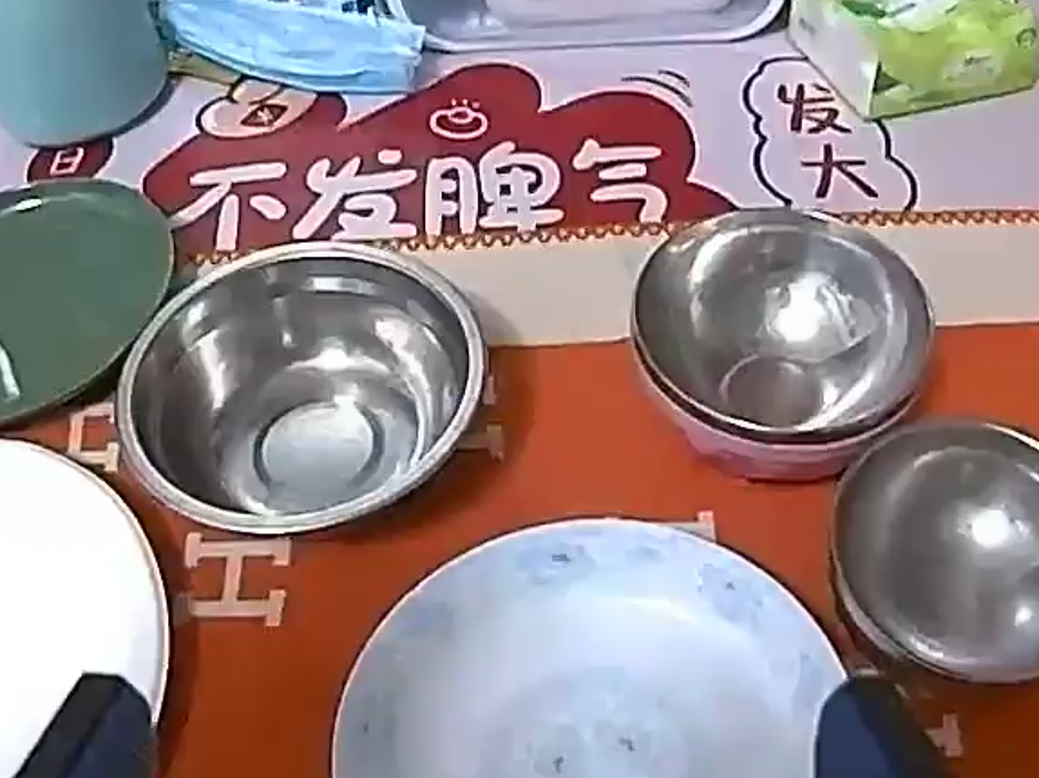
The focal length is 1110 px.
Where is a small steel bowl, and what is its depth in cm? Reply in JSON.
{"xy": [294, 386], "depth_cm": 50.1}
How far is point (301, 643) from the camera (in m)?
0.424
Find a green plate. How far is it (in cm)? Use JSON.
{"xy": [22, 297], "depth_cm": 56.0}
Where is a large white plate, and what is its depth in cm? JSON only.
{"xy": [574, 730], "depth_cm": 38.8}
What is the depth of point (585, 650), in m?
0.407
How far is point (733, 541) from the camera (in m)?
0.442
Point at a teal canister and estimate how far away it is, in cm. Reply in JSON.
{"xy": [62, 28], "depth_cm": 59.0}
